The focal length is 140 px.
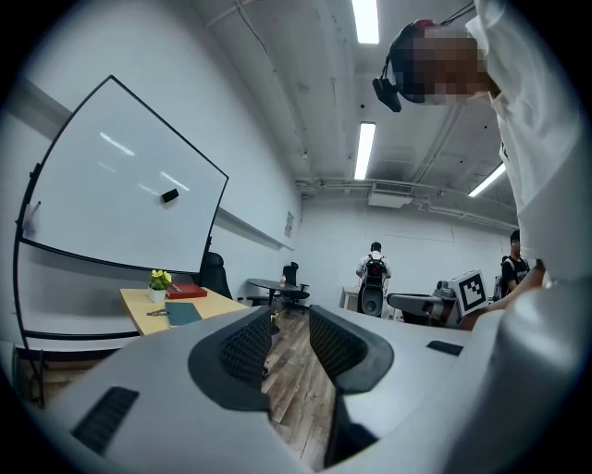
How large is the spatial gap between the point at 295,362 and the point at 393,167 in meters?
3.83

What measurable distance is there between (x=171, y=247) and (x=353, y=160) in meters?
2.99

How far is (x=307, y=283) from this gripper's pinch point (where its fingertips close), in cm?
350.2

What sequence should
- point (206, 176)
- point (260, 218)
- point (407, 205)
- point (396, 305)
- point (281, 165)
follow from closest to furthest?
1. point (396, 305)
2. point (206, 176)
3. point (260, 218)
4. point (281, 165)
5. point (407, 205)

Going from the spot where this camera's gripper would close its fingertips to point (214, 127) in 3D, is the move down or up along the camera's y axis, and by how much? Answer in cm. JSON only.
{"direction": "up", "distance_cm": 112.9}

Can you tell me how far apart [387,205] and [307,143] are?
8.062 feet

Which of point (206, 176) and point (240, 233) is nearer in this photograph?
point (206, 176)

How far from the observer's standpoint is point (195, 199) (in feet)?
2.98

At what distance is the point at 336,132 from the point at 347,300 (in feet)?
9.69

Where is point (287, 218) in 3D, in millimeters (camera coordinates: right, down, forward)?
(-142, -381, 3022)

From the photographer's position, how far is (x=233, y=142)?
1344 millimetres

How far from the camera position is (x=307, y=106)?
66.59 inches

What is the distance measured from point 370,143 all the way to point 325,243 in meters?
2.46

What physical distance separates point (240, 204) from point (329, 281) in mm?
2716

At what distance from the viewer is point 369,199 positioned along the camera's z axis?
3167 millimetres

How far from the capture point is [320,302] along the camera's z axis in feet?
10.53

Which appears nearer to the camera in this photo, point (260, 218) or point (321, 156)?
point (260, 218)

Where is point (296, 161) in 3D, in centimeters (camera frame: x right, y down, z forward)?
(5.8, -156.6, 271.3)

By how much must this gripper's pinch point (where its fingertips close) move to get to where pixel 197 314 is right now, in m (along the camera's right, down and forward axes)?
(-0.444, 0.301, 0.402)

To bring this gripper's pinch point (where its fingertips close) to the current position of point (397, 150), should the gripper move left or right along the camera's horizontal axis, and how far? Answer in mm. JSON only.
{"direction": "right", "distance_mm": 1977}

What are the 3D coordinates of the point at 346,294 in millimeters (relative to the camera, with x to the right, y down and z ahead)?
(944, 1050, 2310)

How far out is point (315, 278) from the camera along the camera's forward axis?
11.102 feet

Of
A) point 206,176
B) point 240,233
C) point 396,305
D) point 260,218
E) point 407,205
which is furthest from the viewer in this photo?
point 407,205

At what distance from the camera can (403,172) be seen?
253.9cm

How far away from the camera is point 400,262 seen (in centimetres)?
289.0

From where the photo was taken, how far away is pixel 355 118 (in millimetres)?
1732

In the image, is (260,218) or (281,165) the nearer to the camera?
(260,218)
